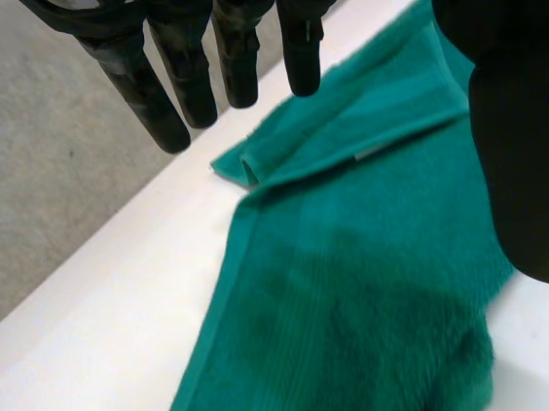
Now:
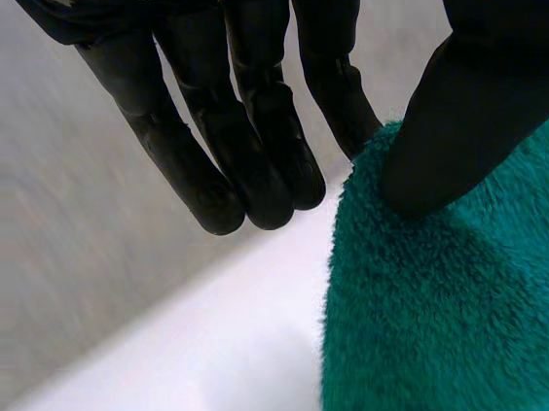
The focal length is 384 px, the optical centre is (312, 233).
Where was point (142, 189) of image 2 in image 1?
[62, 79]
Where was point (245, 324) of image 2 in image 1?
[201, 197]
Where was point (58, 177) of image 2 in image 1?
out of view
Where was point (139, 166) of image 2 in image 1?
[51, 52]
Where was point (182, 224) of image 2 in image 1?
[116, 115]
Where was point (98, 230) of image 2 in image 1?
[26, 128]
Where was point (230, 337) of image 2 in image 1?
[188, 211]
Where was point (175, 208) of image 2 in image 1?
[105, 97]
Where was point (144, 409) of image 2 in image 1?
[119, 284]
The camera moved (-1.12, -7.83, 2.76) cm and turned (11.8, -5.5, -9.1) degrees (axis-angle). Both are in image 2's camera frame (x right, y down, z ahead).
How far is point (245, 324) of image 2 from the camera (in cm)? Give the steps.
Same point in image 1: (201, 197)
Lens distortion: small
With the camera's turn undone = (201, 197) rotated by (-11.8, 5.5, 9.1) degrees = (241, 262)
Disparity in y = 262 - 324 = -62 px
Pixels from centre = 262 - 233 = 29 px
Depth = (focal length · move down - pixels from centre · move ahead) / disparity = (384 · (-7.83) - 29 · 2.76) / (-62) = (-3006.72 - 80.04) / (-62) = -3086.76 / (-62) = 49.8 cm
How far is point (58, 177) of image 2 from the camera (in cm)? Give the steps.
Same point in image 1: out of view, so can't triangulate
Depth by eye ≈ 48.4 cm
